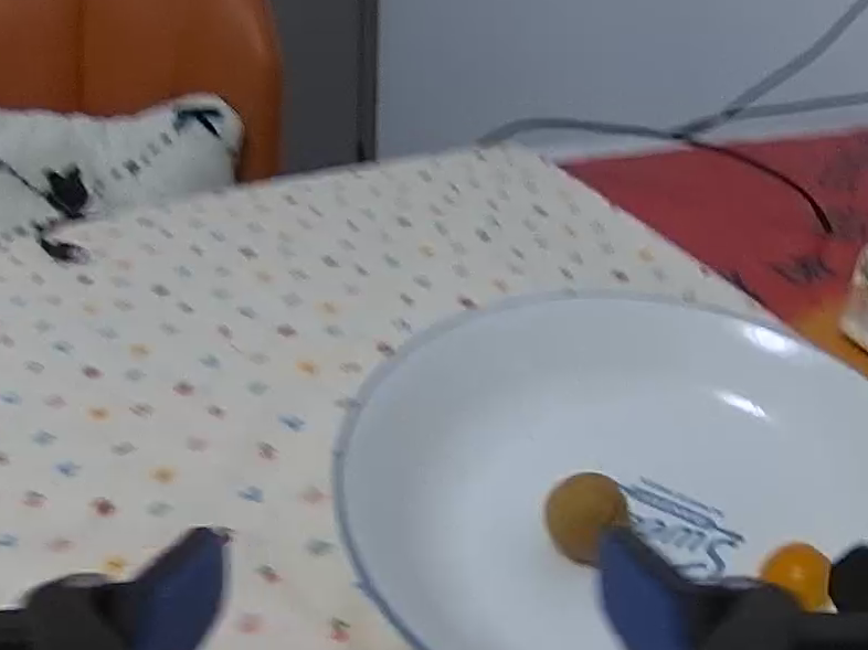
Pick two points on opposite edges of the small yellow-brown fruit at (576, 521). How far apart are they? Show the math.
True span ≈ 2.7 cm
Edge pixels: (556, 546), (611, 480)
Apparent span = √((611 - 556)² + (546 - 480)²) = 86 px
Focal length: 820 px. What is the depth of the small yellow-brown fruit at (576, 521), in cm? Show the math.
Distance = focal length × true span / apparent span = 820 × 2.7 / 86 = 25.7 cm
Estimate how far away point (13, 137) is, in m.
0.736
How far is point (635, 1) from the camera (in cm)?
108.1
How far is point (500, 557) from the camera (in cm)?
25.6
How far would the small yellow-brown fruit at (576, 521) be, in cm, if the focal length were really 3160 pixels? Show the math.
Distance = focal length × true span / apparent span = 3160 × 2.7 / 86 = 99.2 cm
